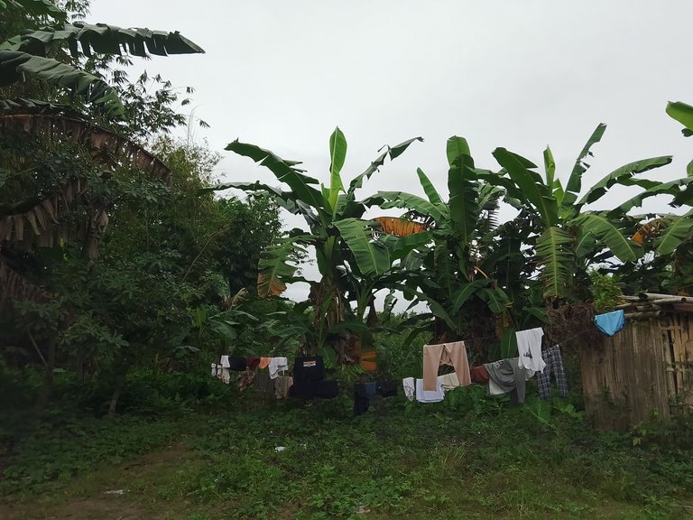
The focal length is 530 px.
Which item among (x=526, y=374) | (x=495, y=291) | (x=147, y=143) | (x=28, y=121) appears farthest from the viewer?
(x=147, y=143)

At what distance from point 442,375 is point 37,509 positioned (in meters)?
5.38

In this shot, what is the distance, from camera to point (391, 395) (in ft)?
27.1

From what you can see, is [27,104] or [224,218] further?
[224,218]

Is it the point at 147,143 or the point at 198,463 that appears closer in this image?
the point at 198,463

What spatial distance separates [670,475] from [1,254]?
7.81 m

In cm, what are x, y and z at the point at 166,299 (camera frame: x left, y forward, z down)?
(261, 766, 57)

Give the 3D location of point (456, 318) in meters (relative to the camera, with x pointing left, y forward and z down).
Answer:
(-1.85, 8.92, 0.98)

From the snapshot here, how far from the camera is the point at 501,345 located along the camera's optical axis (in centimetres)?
812

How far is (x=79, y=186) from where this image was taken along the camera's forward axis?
6.61m

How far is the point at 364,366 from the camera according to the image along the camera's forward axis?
29.4 ft

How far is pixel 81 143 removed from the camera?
629cm

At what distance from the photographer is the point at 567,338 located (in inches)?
258

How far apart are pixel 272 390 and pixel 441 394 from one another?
3.12 meters

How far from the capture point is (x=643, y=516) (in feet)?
13.7

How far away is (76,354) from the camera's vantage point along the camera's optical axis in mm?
6438

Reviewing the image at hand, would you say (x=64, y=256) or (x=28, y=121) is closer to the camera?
(x=28, y=121)

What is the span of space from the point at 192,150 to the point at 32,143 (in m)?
6.42

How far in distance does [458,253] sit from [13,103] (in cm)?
665

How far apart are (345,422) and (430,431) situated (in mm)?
1424

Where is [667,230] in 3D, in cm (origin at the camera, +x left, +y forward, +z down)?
(-435, 716, -40)

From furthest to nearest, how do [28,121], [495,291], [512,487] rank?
[495,291], [28,121], [512,487]

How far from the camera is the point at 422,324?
32.3ft
